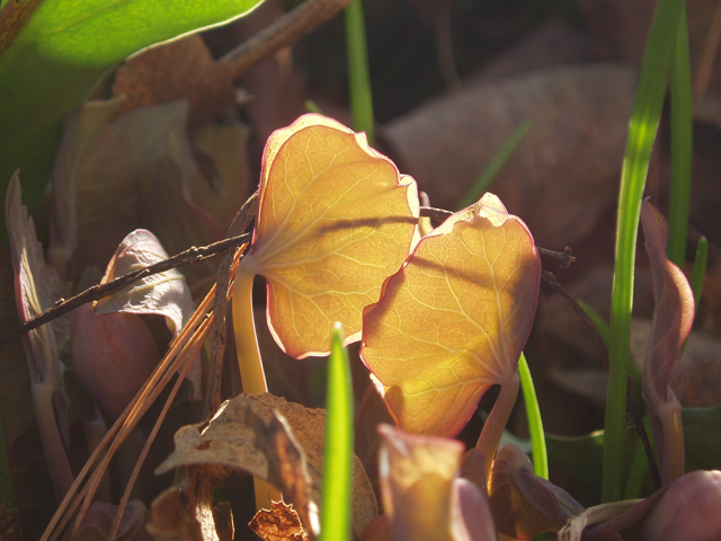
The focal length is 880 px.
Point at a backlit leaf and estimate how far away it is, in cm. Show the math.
Location: (453, 318)
Endpoints: (401, 426), (505, 210)
Apparent size = sqrt((505 - 401)**2 + (426 - 210)**2) = 240 px
Physical size ~ 3.6 cm
Depth = focal length * physical size / apparent size = 880 * 3.6 / 240 = 13.2 cm
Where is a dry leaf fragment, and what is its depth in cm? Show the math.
Location: (272, 452)
Endpoints: (184, 427), (373, 495)
Apparent size = sqrt((373 - 184)**2 + (495 - 427)**2) = 201 px
Physical size ~ 2.6 cm
Depth = focal length * physical size / apparent size = 880 * 2.6 / 201 = 11.4 cm
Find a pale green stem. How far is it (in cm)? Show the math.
Location: (249, 364)
Endpoints: (238, 267), (267, 508)
Apparent size = sqrt((267 - 238)**2 + (508 - 267)**2) = 243 px
Physical size ~ 3.8 cm
Depth = focal length * physical size / apparent size = 880 * 3.8 / 243 = 13.8 cm
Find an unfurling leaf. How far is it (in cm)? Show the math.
Location: (666, 346)
Endpoints: (646, 200), (668, 481)
Apparent size = sqrt((668 - 646)**2 + (481 - 200)**2) = 282 px
Physical size ~ 4.3 cm
Depth = focal length * physical size / apparent size = 880 * 4.3 / 282 = 13.4 cm
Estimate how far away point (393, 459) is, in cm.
9.7
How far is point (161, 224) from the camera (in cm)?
18.7
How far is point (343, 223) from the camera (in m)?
0.135
